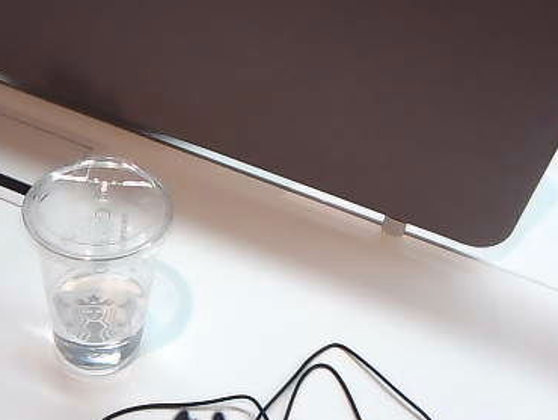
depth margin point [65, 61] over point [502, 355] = 3.9 inches
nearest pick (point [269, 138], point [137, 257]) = point [137, 257]
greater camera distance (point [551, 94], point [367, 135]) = point [367, 135]
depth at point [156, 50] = 25.7 inches
